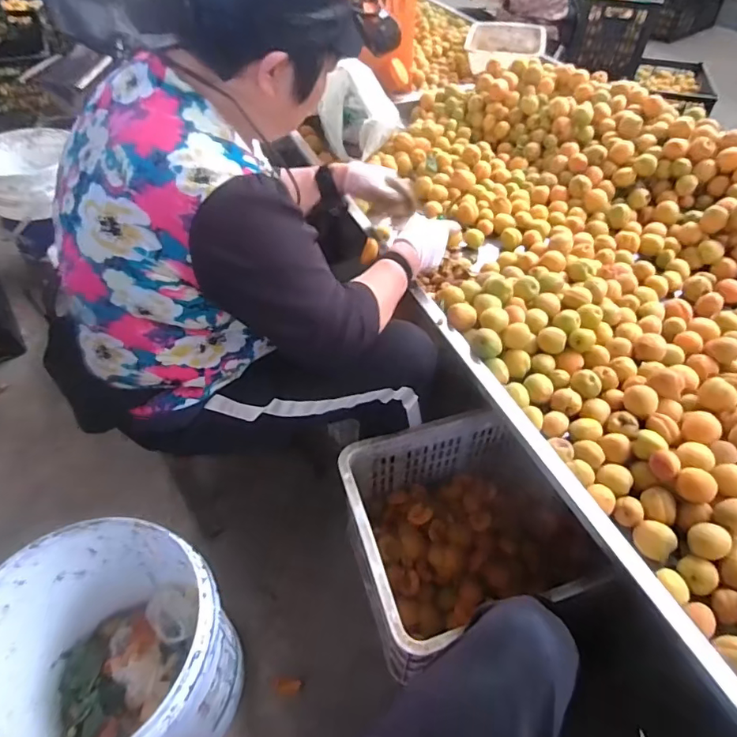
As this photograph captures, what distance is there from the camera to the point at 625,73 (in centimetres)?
232.9

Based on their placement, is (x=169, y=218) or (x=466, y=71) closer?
(x=169, y=218)

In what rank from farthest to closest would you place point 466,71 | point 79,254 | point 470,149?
point 466,71, point 470,149, point 79,254

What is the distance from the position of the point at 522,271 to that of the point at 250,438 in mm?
673

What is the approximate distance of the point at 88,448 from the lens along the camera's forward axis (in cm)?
117.5

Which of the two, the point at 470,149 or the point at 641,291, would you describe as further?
the point at 470,149

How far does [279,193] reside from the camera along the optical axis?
60.3 cm

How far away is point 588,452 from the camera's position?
703 millimetres

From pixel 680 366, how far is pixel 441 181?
718 mm

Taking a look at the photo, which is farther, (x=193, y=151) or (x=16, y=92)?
(x=16, y=92)

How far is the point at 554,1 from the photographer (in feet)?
7.334

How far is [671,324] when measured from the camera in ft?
2.946

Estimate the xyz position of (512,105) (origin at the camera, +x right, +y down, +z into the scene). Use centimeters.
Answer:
(40.8, -73.7, 139.4)

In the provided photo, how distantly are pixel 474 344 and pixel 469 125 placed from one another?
3.126 ft

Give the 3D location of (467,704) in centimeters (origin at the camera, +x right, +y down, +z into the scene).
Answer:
(10.2, 34.5, 49.0)

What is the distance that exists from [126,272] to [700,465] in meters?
0.790

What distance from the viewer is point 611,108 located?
4.314 feet

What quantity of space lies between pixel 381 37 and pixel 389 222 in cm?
45.8

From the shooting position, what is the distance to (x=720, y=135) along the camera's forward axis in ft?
3.681

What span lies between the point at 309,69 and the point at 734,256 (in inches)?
38.38

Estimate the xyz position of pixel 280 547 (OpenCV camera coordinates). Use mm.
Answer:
(-172, 358, 983)

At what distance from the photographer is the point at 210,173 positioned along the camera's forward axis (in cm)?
57.4

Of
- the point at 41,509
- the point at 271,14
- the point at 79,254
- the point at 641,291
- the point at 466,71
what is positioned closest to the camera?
the point at 271,14
